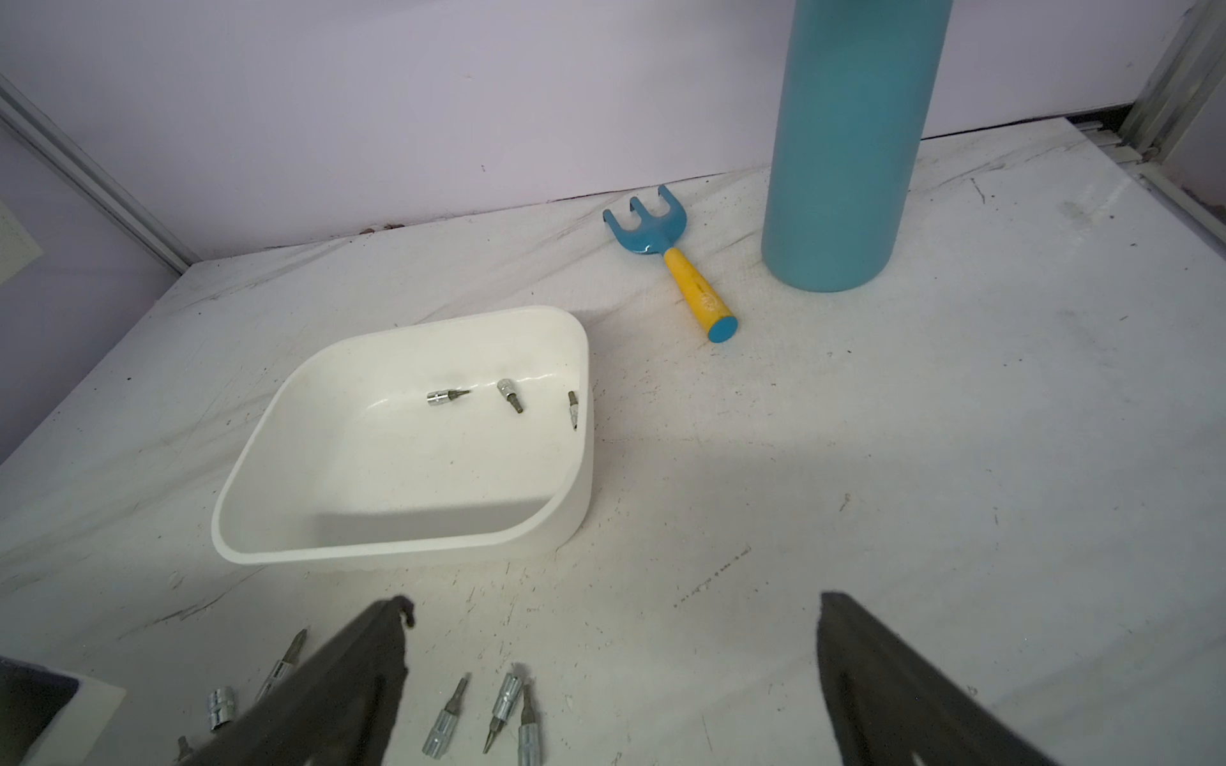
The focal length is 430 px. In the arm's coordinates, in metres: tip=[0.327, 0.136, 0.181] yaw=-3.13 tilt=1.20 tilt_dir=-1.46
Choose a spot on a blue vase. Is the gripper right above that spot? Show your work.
Blue vase: pixel (866, 46)
Going straight down, the gripper lands at: (682, 710)
Error right in the image ≈ 0.142 m
Error up in the image ≈ 0.250 m
Image right, in the arm's axes = (cos(yaw), sin(yaw)) = (cos(-3.13), sin(-3.13)) = (-1.000, -0.012)
Image up, in the arm's axes = (-sin(yaw), cos(yaw)) = (0.012, -1.000)
Move = error right · image right + error up · image up = 0.142 · (-1.000, -0.012) + 0.250 · (0.012, -1.000) = (-0.139, -0.252) m
Goal = tip + move = (0.327, 0.136) + (-0.139, -0.252) = (0.188, -0.116) m
Length of the move = √((-0.139)² + (-0.252)²) = 0.288 m
Lined up (within 0.02 m)? 0.288 ≥ 0.02, so no
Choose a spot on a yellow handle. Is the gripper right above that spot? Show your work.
Yellow handle: pixel (712, 315)
Going straight down, the gripper lands at: (682, 710)
Error right in the image ≈ 0.051 m
Error up in the image ≈ 0.226 m
Image right, in the arm's axes = (cos(yaw), sin(yaw)) = (cos(-3.13), sin(-3.13)) = (-1.000, -0.012)
Image up, in the arm's axes = (-sin(yaw), cos(yaw)) = (0.012, -1.000)
Move = error right · image right + error up · image up = 0.051 · (-1.000, -0.012) + 0.226 · (0.012, -1.000) = (-0.048, -0.227) m
Goal = tip + move = (0.327, 0.136) + (-0.048, -0.227) = (0.279, -0.091) m
Length of the move = √((-0.048)² + (-0.227)²) = 0.232 m
Lined up (within 0.02 m)? 0.232 ≥ 0.02, so no
